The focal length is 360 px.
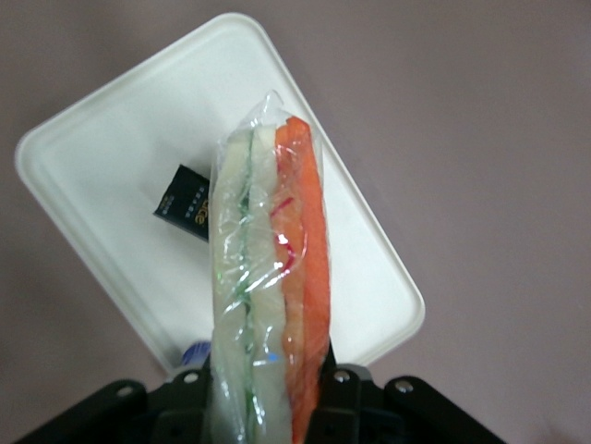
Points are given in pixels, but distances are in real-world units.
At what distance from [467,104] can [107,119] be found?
1.220 feet

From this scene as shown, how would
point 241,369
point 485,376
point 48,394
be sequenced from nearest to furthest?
point 241,369 → point 48,394 → point 485,376

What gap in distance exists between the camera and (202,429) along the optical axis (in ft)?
0.29

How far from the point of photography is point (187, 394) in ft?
0.33

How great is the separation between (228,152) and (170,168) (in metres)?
0.24

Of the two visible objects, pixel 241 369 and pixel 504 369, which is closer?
pixel 241 369

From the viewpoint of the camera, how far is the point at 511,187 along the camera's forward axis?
1.312 feet

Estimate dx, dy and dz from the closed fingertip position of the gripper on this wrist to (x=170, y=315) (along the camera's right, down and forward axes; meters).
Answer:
(-0.125, 0.044, 0.215)

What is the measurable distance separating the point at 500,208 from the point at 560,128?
0.371ft

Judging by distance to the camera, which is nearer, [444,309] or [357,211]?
[357,211]

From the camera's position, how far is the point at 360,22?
36.2cm

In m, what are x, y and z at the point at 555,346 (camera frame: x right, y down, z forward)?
(0.312, 0.151, 0.429)

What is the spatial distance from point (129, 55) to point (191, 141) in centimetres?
9.8

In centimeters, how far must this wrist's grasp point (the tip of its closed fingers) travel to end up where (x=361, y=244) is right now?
24.4

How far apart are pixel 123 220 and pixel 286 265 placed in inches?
11.43

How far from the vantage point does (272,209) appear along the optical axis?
12.6cm

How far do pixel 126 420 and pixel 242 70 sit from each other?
327 mm

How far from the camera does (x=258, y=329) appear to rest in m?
0.11

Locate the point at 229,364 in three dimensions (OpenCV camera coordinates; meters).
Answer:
(-0.022, 0.045, 0.113)

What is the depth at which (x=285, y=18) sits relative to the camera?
353mm

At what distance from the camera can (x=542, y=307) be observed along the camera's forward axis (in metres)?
0.42

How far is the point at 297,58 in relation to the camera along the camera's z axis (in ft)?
1.18

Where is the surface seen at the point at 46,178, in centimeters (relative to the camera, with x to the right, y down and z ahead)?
(-24.5, -4.3, 34.2)

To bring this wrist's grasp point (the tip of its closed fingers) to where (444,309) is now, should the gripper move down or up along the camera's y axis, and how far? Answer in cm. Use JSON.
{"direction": "down", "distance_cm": 4.7}

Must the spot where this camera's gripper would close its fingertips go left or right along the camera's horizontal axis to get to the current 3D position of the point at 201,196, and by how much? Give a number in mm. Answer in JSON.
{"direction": "left", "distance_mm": 81}

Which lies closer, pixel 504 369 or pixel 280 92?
pixel 280 92

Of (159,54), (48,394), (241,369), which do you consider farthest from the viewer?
(48,394)
